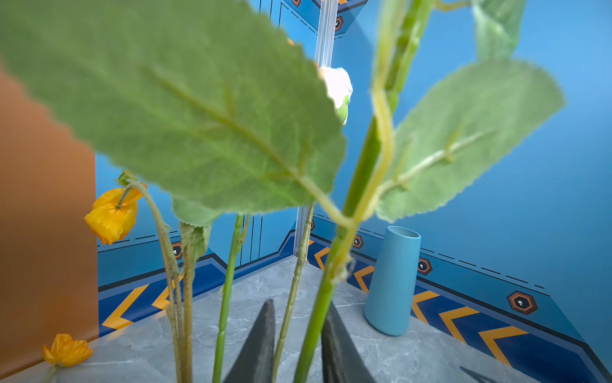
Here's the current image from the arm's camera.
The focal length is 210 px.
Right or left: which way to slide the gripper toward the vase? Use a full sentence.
Compared with the jaws, the vase is off to the right.
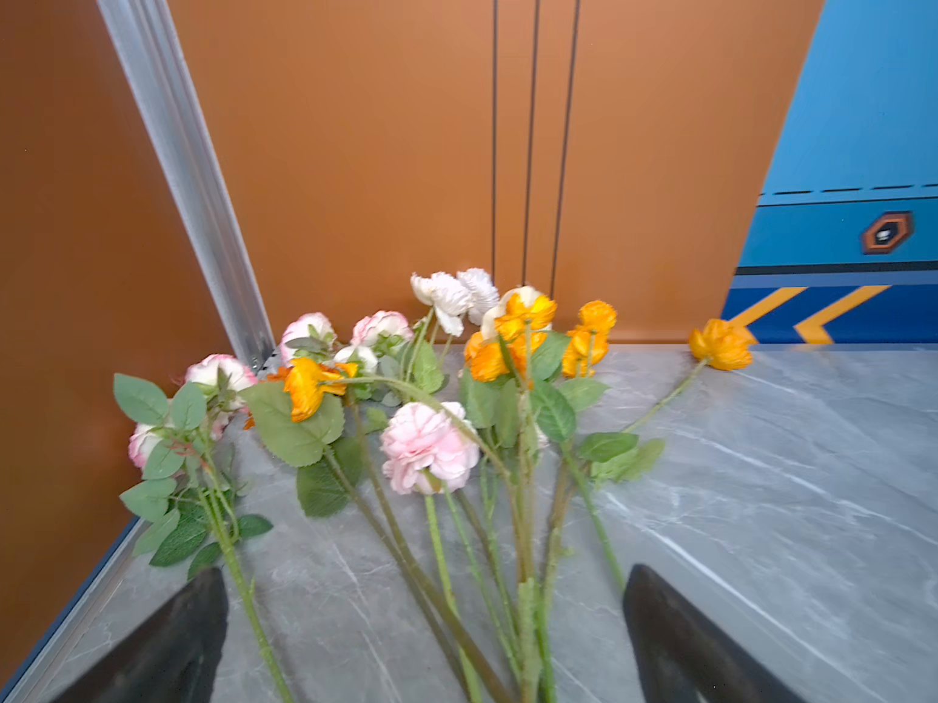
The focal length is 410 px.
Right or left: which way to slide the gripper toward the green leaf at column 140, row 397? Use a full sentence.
Compared with the jaws, the green leaf at column 140, row 397 is off to the left.
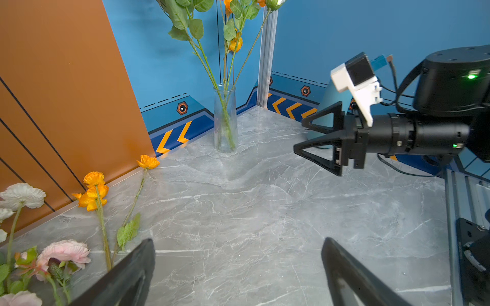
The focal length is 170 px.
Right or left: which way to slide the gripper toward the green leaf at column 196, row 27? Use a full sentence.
Compared with the jaws, the green leaf at column 196, row 27 is off to the left.
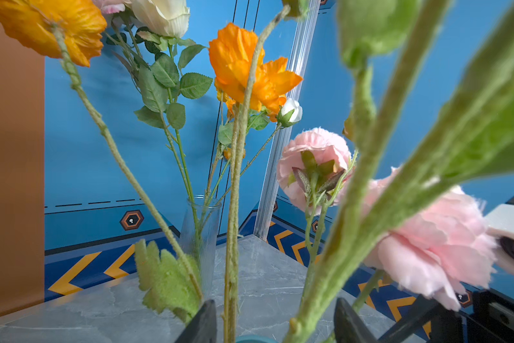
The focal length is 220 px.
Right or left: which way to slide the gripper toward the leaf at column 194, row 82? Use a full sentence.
Compared with the jaws, the leaf at column 194, row 82 is off to the left.
